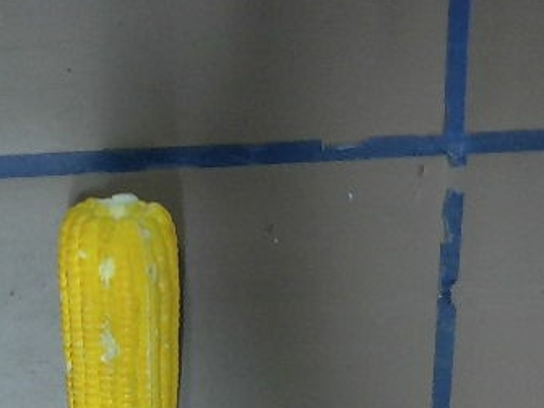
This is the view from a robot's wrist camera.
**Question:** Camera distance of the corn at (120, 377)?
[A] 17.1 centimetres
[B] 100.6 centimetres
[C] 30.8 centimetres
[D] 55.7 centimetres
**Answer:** [C]

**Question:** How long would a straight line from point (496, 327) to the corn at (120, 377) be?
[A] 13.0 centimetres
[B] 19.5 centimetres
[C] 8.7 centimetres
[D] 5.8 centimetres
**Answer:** [B]

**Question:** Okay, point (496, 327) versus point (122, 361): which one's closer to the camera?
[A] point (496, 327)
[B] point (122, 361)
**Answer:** [B]

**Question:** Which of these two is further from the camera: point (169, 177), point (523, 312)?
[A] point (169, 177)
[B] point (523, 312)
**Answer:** [B]

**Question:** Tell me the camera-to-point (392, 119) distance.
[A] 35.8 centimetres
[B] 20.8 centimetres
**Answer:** [A]

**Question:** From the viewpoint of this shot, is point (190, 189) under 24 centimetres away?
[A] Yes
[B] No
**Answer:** [B]

